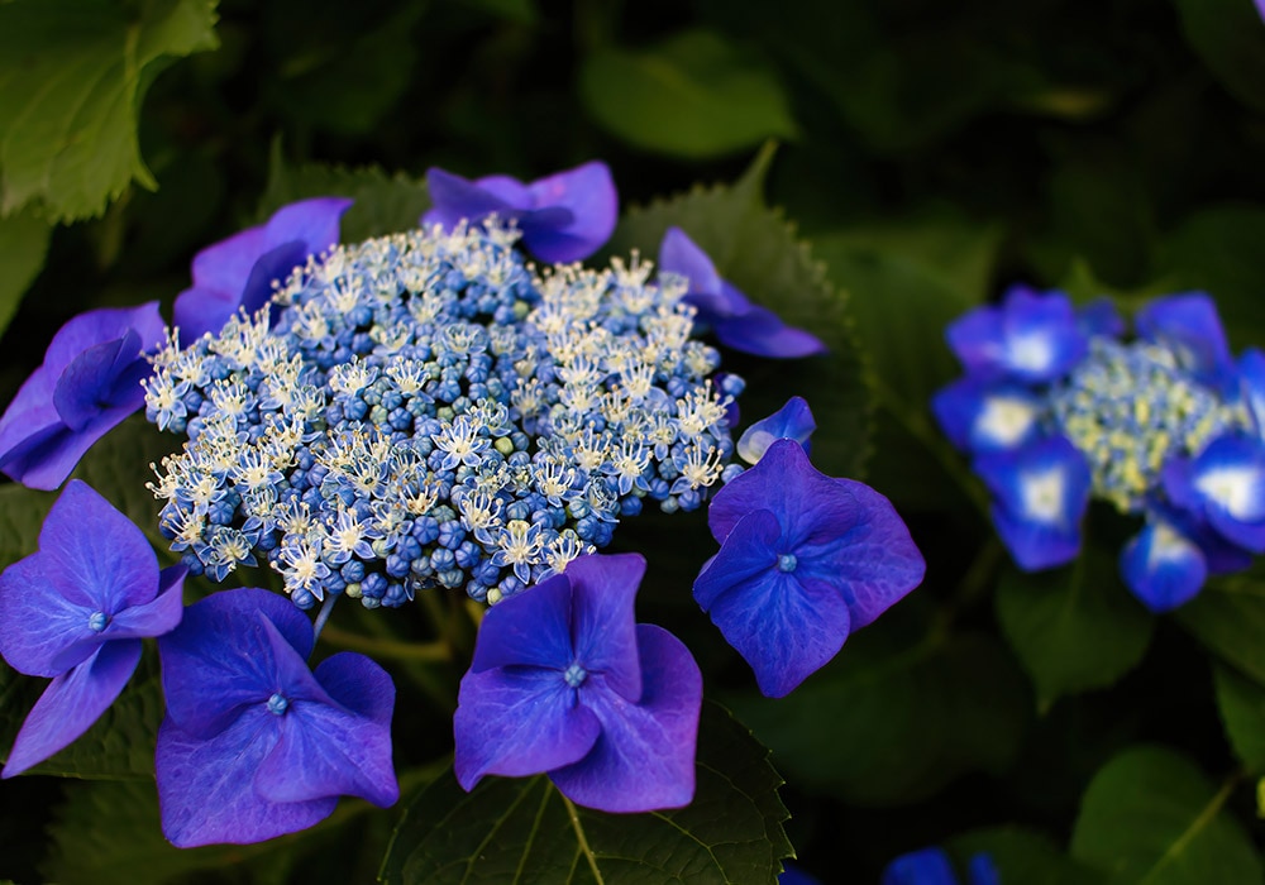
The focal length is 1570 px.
Operator: From the image, estimate how long the purple sepal petal at x=771, y=607 really is.
Robot: 26 millimeters
Operator: Measure the width of the flower center at x=1136, y=416 from the image.
Robot: 46 millimeters
Operator: Work out how far the blue star-shaped floret at x=801, y=565 is from the camera's viewpoint.
Robot: 261 millimeters
